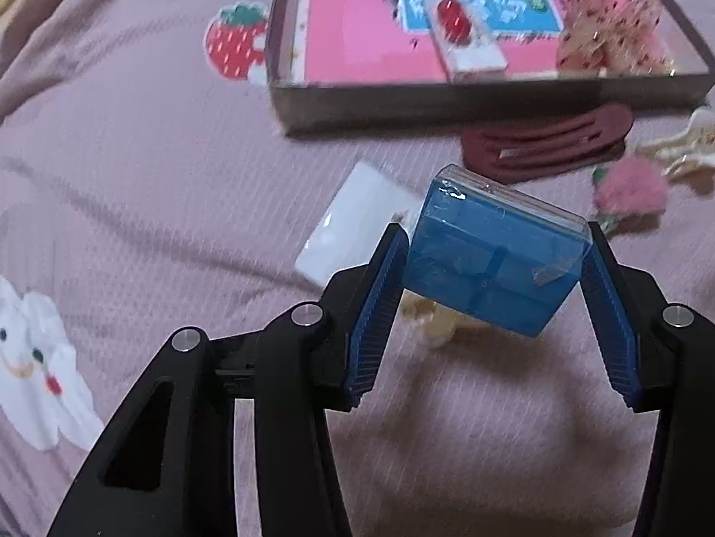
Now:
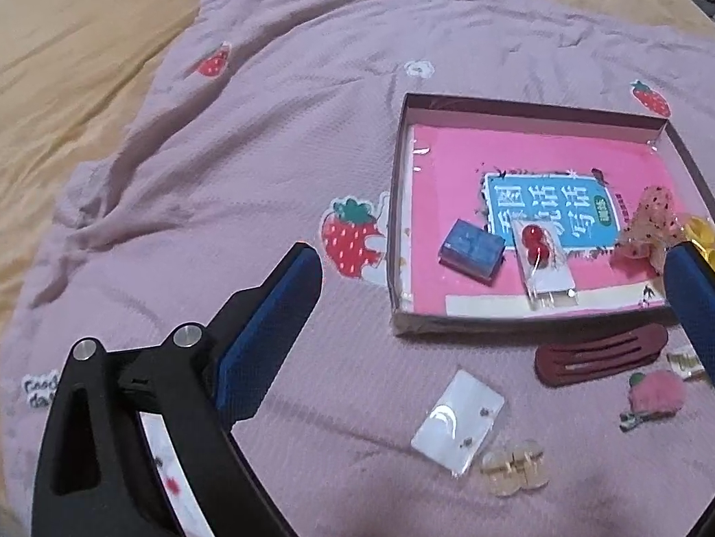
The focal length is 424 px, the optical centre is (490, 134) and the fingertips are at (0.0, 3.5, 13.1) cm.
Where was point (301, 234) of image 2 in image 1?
[185, 46]
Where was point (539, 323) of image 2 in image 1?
[462, 96]
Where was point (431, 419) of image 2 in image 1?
[321, 227]
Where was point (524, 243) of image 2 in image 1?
[440, 21]
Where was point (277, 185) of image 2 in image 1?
[164, 6]
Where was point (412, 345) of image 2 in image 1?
[304, 144]
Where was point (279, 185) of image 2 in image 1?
[166, 5]
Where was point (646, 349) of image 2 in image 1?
[608, 134]
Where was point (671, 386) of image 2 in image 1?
[647, 174]
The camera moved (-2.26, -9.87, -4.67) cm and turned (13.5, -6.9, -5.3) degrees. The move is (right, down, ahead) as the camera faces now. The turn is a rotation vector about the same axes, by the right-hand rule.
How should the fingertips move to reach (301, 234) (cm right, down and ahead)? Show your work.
Match in image 1: (185, 46)
Lens distortion: too large to triangulate
Depth: about 30.3 cm
Right of the camera: about -14.9 cm
Down from the camera: about 7.9 cm
Offset = (right, down, depth) - fingertips = (-14.9, 7.9, 30.3) - (0.0, 3.5, 13.1) = (-14.9, 4.4, 17.2) cm
If I closed now, would that point be between the fingertips? no
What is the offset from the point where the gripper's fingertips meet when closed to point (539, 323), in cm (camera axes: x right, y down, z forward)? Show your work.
Match in image 1: (462, 96)
Lens distortion: too large to triangulate
Depth: about 26.8 cm
Right of the camera: about 3.4 cm
Down from the camera: about 13.0 cm
Offset = (right, down, depth) - fingertips = (3.4, 13.0, 26.8) - (0.0, 3.5, 13.1) = (3.4, 9.5, 13.7) cm
If I closed now, would that point be between the fingertips? no
